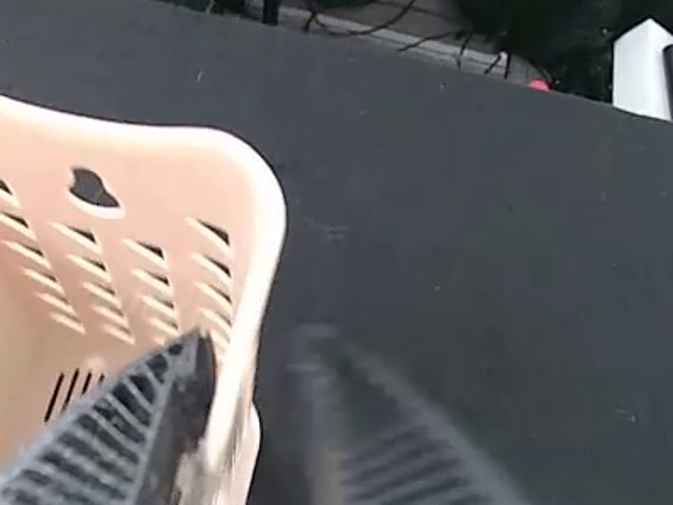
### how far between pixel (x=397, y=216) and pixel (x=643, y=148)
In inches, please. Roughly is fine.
4 inches.

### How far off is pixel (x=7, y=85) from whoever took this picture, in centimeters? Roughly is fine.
31 centimeters.

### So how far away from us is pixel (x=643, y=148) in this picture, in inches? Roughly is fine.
13 inches.

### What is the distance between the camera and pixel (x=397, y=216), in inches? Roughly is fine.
12 inches.

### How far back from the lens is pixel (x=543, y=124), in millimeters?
329 millimeters.

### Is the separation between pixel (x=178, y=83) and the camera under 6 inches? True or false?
False.

